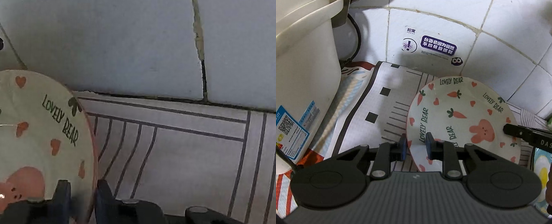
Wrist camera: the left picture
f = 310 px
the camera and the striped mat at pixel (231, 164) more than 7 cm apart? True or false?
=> true
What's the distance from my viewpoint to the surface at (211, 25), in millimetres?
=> 173 mm
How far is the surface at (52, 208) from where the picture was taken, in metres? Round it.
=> 0.10 m
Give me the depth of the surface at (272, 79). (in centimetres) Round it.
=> 19 cm
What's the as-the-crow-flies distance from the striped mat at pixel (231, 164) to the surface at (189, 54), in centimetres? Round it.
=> 7 cm
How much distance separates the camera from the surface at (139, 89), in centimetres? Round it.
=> 24 cm
